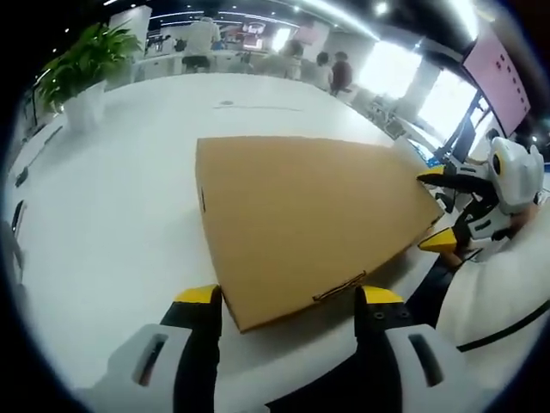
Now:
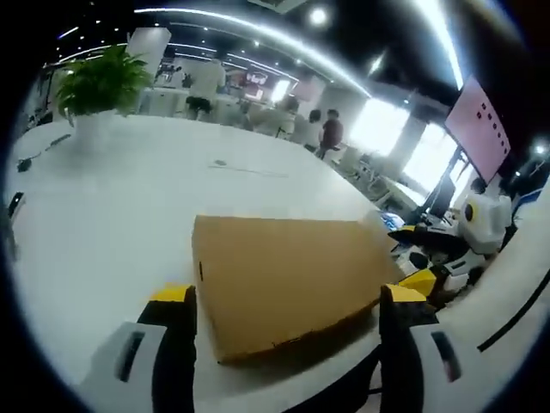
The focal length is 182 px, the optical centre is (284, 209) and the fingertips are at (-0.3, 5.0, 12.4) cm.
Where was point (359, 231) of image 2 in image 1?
[391, 156]
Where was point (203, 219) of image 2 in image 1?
[206, 142]
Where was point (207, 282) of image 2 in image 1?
[210, 214]
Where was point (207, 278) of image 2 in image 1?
[210, 208]
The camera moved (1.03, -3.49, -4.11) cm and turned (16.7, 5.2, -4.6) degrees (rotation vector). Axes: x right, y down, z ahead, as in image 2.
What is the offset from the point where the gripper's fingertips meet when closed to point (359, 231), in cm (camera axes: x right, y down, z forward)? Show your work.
Match in image 1: (391, 156)
Lens distortion: too large to triangulate
Depth by eye: about 31.7 cm
Right of the camera: about 13.9 cm
Down from the camera: about 4.1 cm
From the fingertips = (right, down, depth) - fingertips = (13.9, 4.1, 31.7) - (-0.3, 5.0, 12.4) = (14.2, -0.9, 19.3) cm
Between the fingers? no
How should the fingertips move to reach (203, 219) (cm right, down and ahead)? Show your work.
Match in image 1: (206, 142)
Lens distortion: too large to triangulate
Depth by eye: about 19.2 cm
Right of the camera: about -9.3 cm
Down from the camera: about 1.2 cm
From the fingertips = (right, down, depth) - fingertips = (-9.3, 1.2, 19.2) - (-0.3, 5.0, 12.4) = (-9.0, -3.8, 6.8) cm
Between the fingers? no
